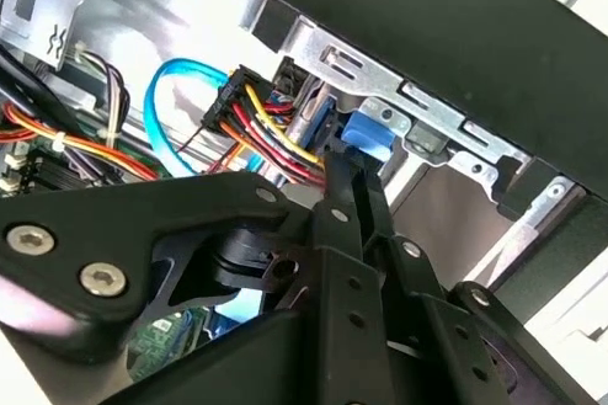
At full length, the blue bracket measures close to 1.6 centimetres.
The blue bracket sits 15.7 centimetres from the camera.
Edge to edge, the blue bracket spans 1.0 centimetres.
